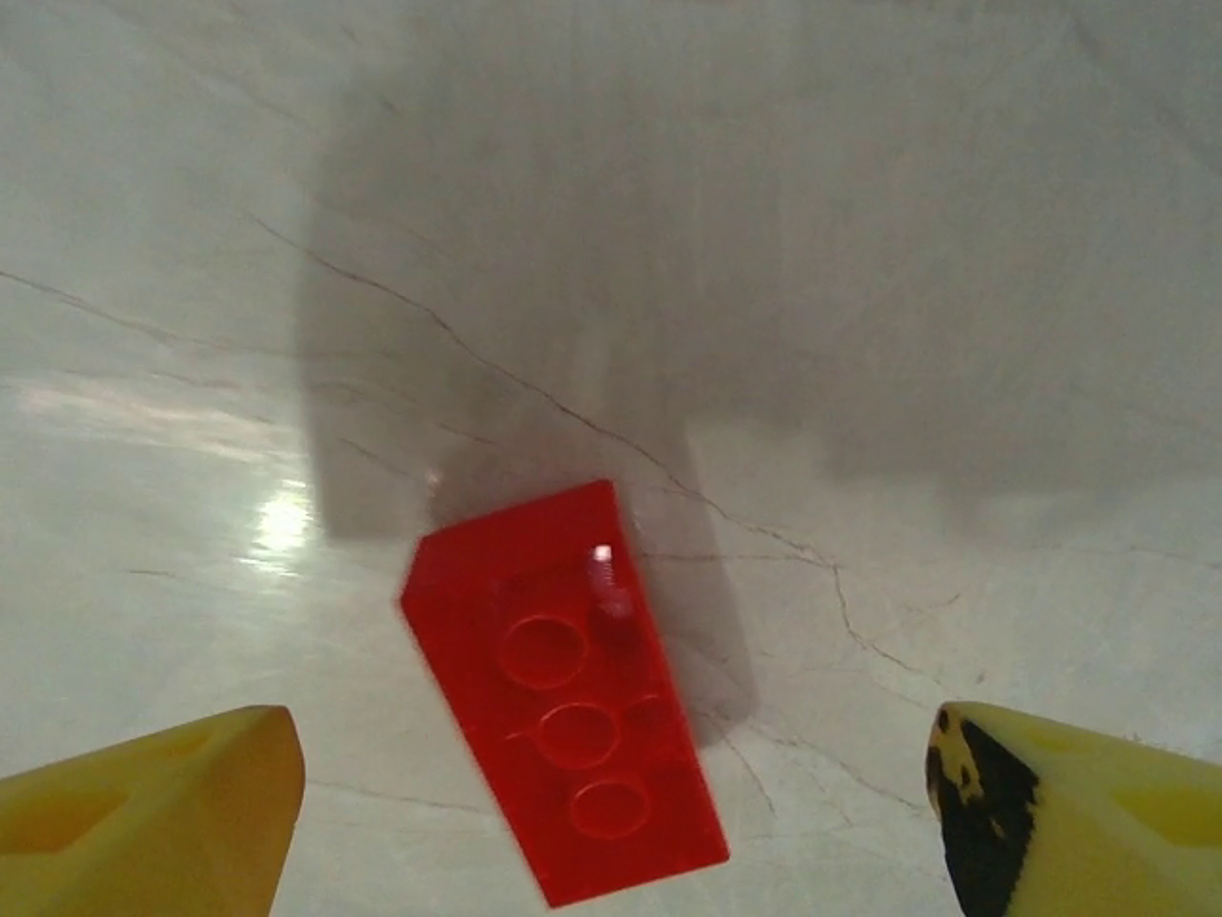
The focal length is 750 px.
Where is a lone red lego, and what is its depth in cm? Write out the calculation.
Position in the image: (564, 688)
Opposite edges: (463, 733), (669, 667)
Apparent span = sqrt((669 - 463)^2 + (733 - 667)^2) = 216 px
Real span ≈ 3.1 cm
Depth = focal length * real span / apparent span = 750 * 3.1 / 216 = 10.8 cm
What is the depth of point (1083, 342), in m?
0.12
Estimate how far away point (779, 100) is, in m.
0.10
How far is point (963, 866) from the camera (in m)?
0.09
